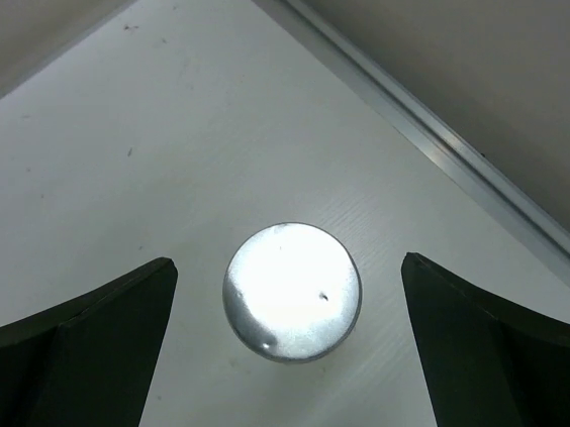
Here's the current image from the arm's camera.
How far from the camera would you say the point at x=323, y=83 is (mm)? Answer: 363
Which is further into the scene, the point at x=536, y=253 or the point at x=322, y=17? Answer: point at x=322, y=17
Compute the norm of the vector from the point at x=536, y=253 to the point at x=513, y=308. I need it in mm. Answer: 260
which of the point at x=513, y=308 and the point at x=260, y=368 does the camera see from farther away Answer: point at x=260, y=368
